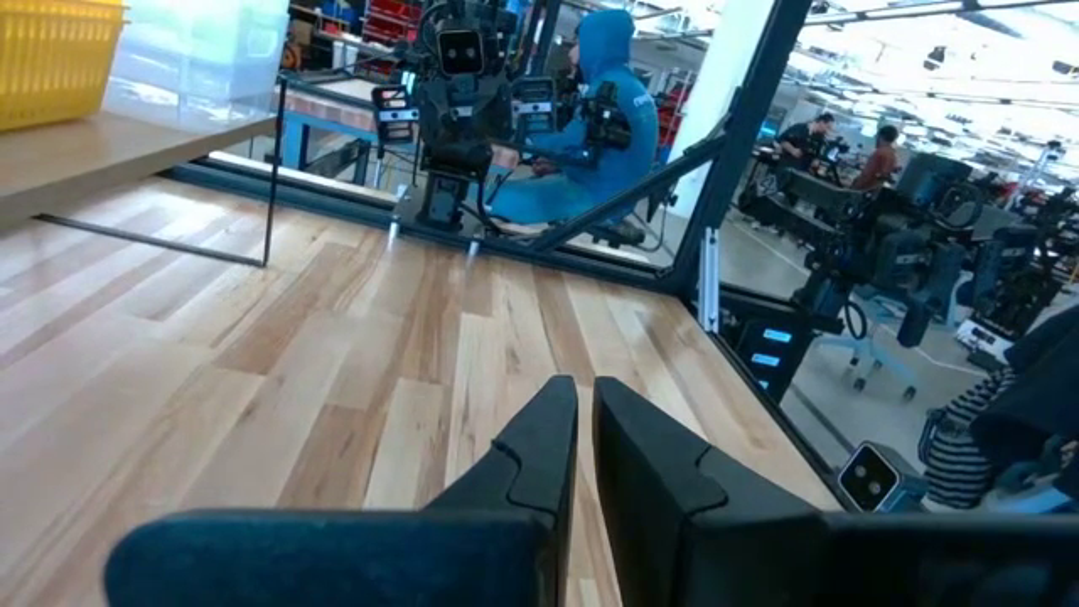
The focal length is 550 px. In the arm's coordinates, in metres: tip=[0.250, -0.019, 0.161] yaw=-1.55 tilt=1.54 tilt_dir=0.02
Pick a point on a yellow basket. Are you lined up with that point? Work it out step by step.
Yellow basket: at (58, 32)
Going straight down, the gripper lands: below the image
Offset right in the image ≈ -0.269 m
Offset up in the image ≈ 0.207 m
Image right, in the arm's axes = (cos(yaw), sin(yaw)) = (cos(-1.55), sin(-1.55)) = (0.021, -1.000)
Image up, in the arm's axes = (-sin(yaw), cos(yaw)) = (1.000, 0.021)
Move = offset right × image right + offset up × image up = -0.269 × (0.021, -1.000) + 0.207 × (1.000, 0.021) = (0.201, 0.273) m
Target = tip + move = (0.250, -0.019) + (0.201, 0.273) = (0.451, 0.254) m
Distance to move = √(0.201² + 0.273²) = 0.339 m
Lined up (within 0.02 m)? 0.339 ≥ 0.02, so no
